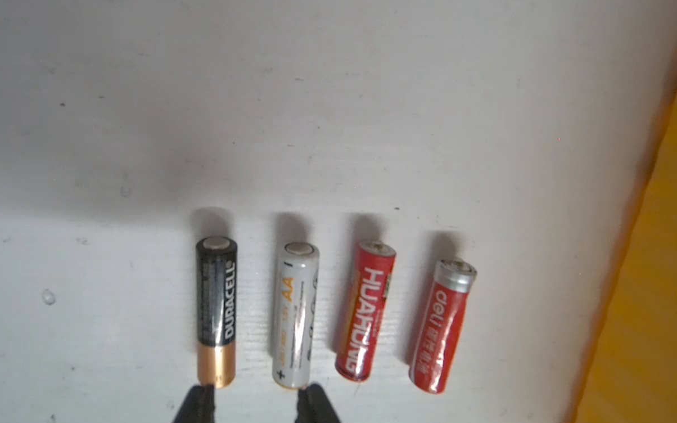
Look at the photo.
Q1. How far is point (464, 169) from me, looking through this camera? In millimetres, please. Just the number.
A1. 147

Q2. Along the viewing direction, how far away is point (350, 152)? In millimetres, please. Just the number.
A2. 132

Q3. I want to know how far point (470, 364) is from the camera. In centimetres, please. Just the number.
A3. 17.6

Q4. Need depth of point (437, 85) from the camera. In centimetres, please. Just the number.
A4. 13.5

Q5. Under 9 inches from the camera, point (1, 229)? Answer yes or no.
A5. Yes

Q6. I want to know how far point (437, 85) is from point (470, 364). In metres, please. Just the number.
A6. 0.109

